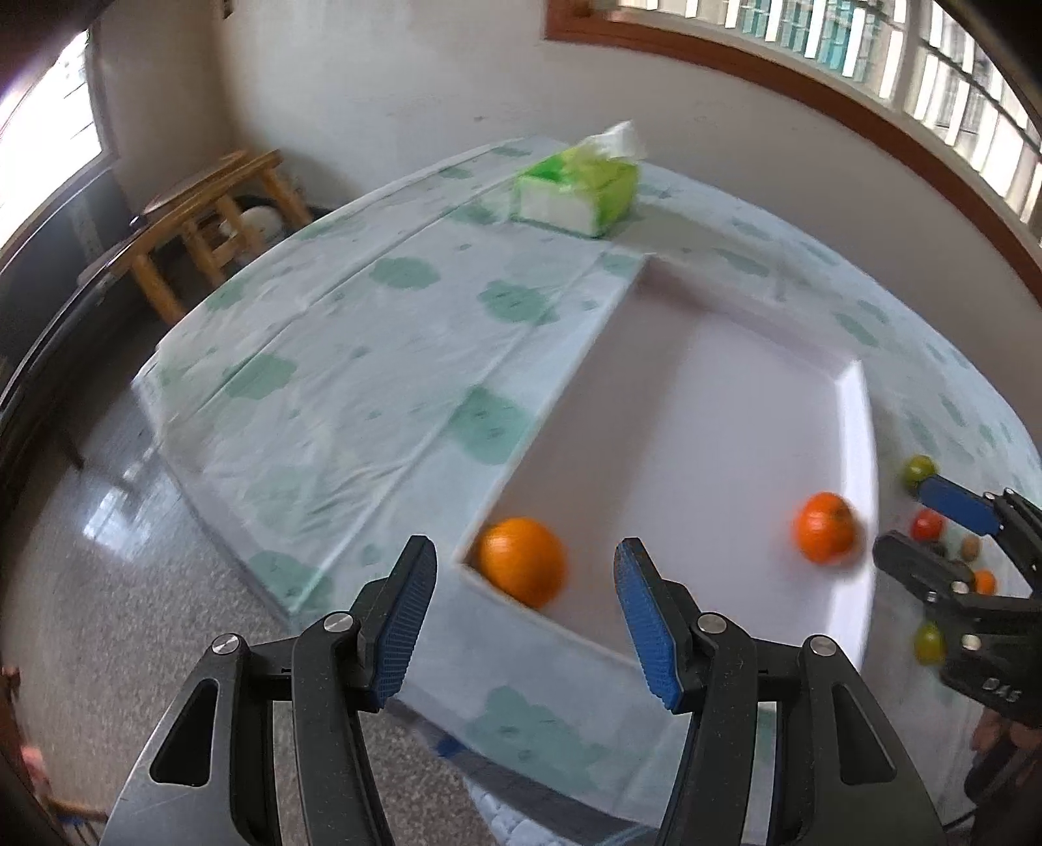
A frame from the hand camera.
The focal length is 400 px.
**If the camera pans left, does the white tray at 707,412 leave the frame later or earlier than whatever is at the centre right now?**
Earlier.

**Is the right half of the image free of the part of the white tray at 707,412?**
No.

